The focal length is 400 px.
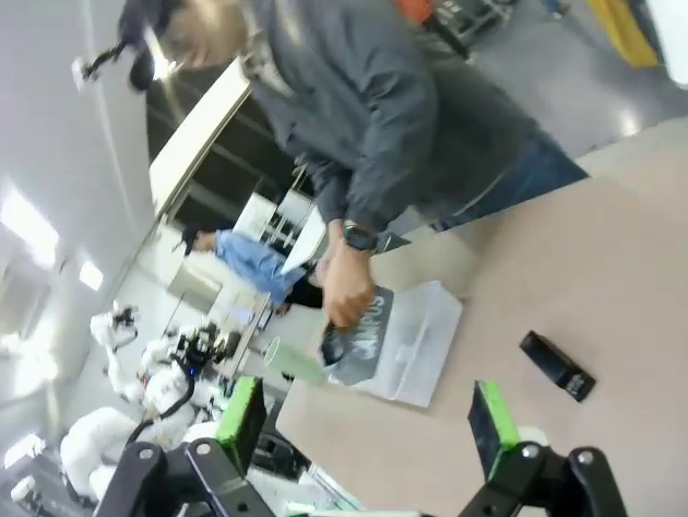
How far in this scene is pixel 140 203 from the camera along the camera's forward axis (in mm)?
4208

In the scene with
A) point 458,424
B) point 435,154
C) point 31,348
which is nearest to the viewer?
point 458,424

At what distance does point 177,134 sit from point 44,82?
133.15 inches

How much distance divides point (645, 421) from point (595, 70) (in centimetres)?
239.7

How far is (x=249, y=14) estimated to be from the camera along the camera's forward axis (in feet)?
2.12

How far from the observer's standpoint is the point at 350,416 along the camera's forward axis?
82.4cm

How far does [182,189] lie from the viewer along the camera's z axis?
201.56 inches

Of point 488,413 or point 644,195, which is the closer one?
point 488,413

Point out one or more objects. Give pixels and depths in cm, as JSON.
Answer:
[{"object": "stapler", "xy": [557, 366], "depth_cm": 38.8}]

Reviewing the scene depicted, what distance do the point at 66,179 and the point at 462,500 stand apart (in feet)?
10.03

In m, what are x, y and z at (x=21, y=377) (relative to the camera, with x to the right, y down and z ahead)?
(-2.807, 1.023, 2.510)

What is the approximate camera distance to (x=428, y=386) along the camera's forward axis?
62.6cm

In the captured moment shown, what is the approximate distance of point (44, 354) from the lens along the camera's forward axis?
2.93m

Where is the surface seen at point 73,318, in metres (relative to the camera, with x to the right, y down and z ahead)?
(-2.866, 0.627, 3.491)

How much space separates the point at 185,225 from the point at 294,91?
190.05 inches

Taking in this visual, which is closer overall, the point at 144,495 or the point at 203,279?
the point at 144,495

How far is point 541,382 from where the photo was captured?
44.6cm

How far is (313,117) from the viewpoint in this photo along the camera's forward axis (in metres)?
0.78
